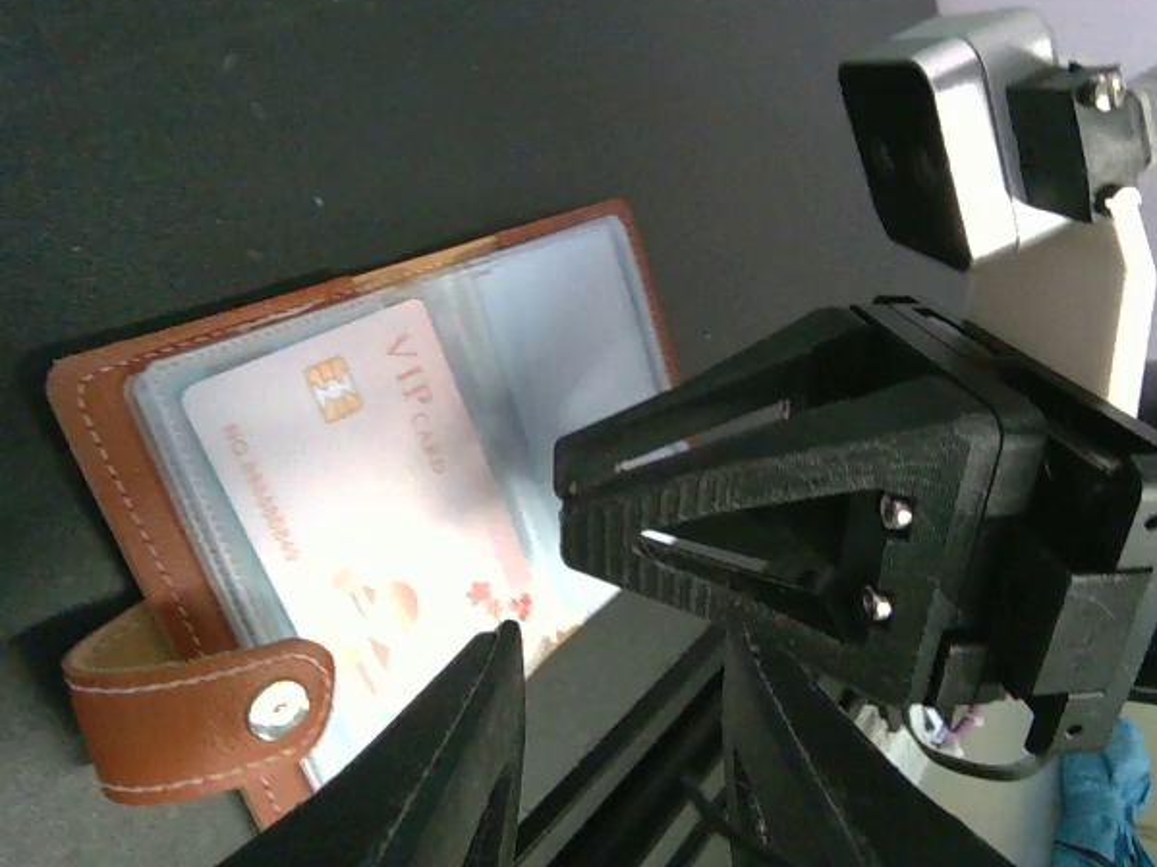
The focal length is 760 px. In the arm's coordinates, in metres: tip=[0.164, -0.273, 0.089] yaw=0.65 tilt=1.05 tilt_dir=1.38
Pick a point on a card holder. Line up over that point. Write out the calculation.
Card holder: pixel (190, 703)
Where the gripper would land: (313, 625)
Offset right in the image ≈ -0.026 m
Offset up in the image ≈ -0.009 m
Image right, in the arm's axes = (cos(yaw), sin(yaw)) = (cos(0.65), sin(0.65)) = (0.796, 0.605)
Image up, in the arm's axes = (-sin(yaw), cos(yaw)) = (-0.605, 0.796)
Move = offset right × image right + offset up × image up = -0.026 × (0.796, 0.605) + (-0.009) × (-0.605, 0.796) = (-0.015, -0.023) m
Target = tip + move = (0.164, -0.273) + (-0.015, -0.023) = (0.149, -0.296) m
Distance to move = √((-0.015)² + (-0.023)²) = 0.027 m
Lined up before moving (within 0.02 m)? 0.027 ≥ 0.02, so no
